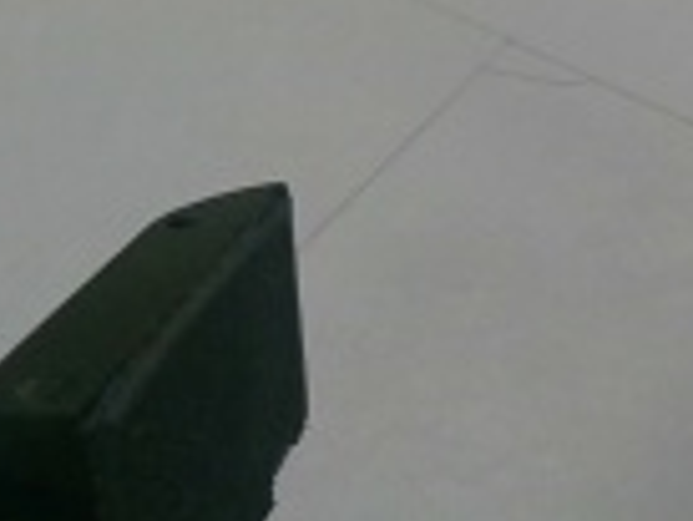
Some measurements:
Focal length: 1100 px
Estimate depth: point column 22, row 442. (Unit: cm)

7.1

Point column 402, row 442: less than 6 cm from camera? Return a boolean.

false

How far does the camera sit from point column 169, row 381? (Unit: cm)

7.7

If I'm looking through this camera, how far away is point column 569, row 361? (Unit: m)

0.150

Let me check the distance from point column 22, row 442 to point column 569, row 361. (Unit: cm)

9.3

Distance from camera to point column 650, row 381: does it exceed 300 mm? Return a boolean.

false

